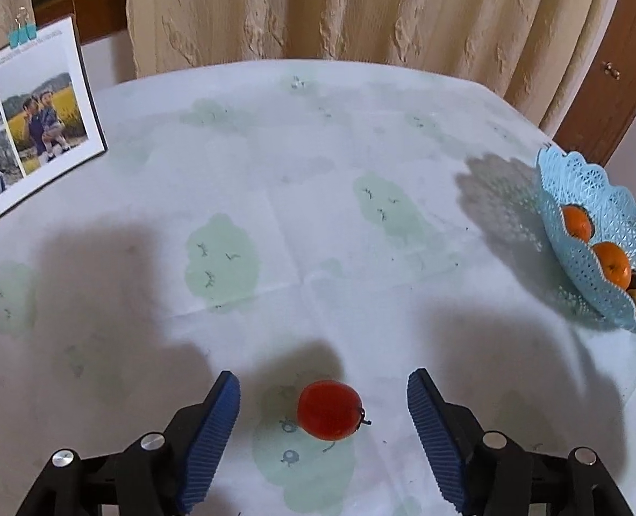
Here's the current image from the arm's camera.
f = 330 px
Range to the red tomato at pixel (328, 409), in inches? 4.8
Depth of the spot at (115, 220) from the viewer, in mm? 197
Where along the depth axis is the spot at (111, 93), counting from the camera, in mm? 279
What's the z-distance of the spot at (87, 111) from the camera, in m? 0.218
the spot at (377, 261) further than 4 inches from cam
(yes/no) Yes.
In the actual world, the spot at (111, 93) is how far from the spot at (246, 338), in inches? 12.6
